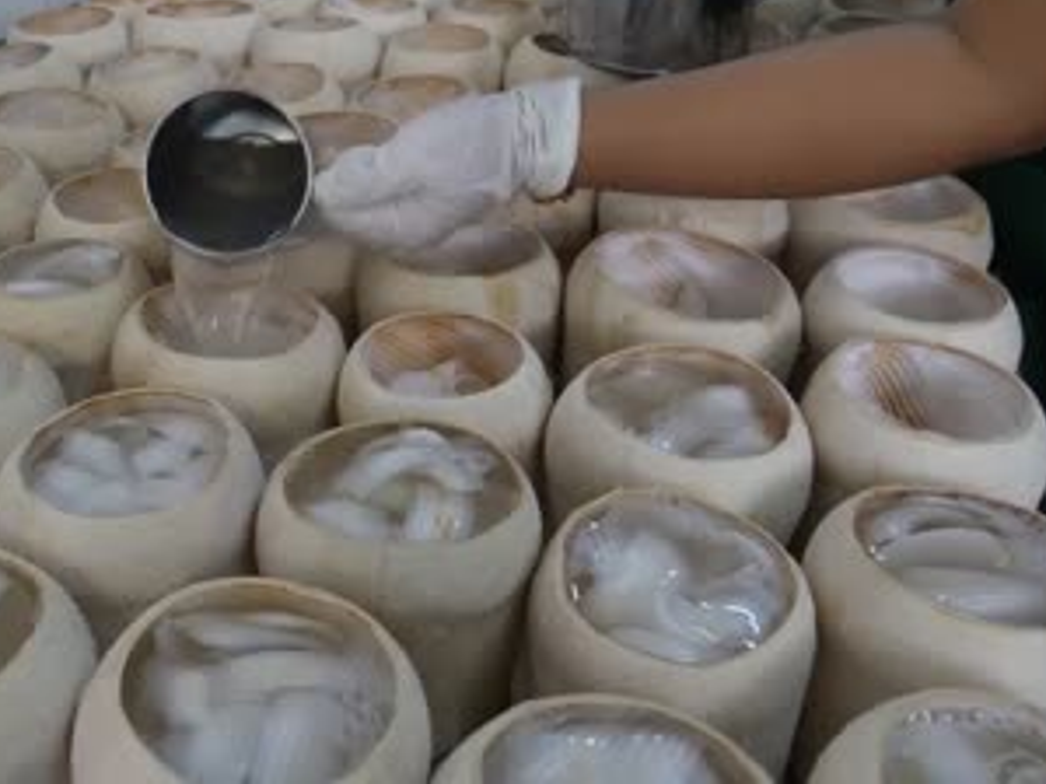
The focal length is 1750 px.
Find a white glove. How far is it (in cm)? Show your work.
Location: (456, 166)
Edges: (327, 218), (578, 117)
Apparent size = √((578 − 327)² + (218 − 117)²) = 271 px
Real size ≈ 13.5 cm
Distance from the camera = focal length × real size ÷ apparent size = 1750 × 13.5 ÷ 271 = 87.2 cm
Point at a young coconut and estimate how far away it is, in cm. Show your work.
Location: (414, 551)
Edges: (323, 435), (505, 705)
Apparent size = √((505 − 323)² + (705 − 435)²) = 326 px
Real size ≈ 12.6 cm
Distance from the camera = focal length × real size ÷ apparent size = 1750 × 12.6 ÷ 326 = 67.6 cm
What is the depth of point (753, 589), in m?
0.653
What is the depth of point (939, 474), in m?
0.715
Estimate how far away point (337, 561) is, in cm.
66.6
